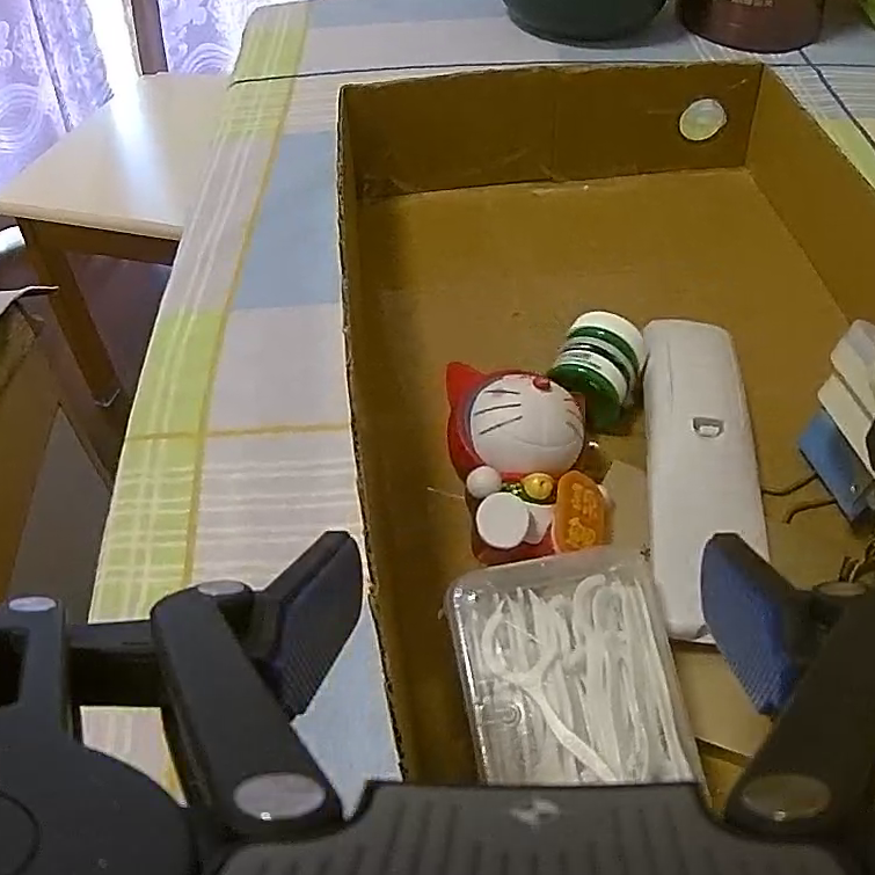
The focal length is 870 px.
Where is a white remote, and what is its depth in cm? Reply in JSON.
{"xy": [702, 452], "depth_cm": 28.6}
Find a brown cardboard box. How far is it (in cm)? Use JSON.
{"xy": [502, 206], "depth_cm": 41.4}
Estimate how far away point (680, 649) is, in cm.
24.5
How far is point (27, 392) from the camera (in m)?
0.811
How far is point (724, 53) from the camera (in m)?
0.555
